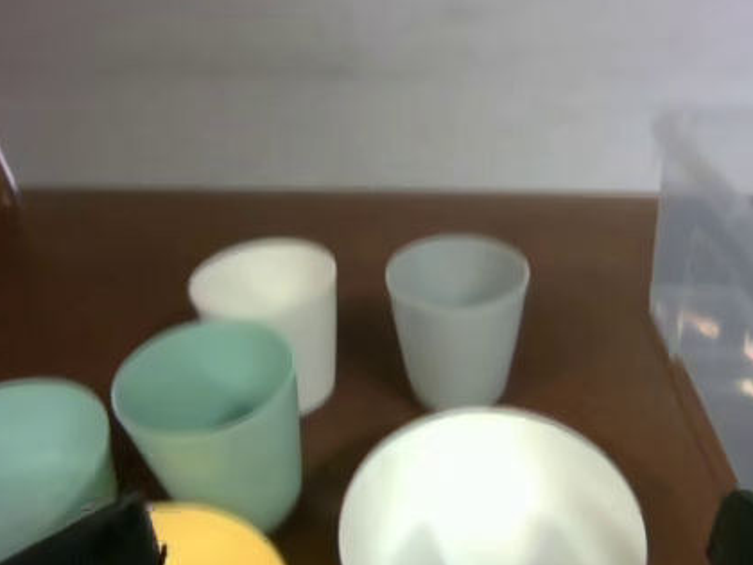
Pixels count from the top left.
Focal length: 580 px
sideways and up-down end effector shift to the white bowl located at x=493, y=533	right 1.0 inches / down 5.5 inches
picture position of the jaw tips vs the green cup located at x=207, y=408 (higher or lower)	lower
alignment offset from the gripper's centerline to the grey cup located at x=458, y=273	right 0.4 inches / down 2.3 inches
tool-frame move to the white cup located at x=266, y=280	left 4.2 inches / down 2.4 inches / forward 10.0 inches
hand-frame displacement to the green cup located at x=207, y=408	left 4.7 inches / down 3.9 inches / forward 6.9 inches
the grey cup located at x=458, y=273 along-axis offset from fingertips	10.2 inches
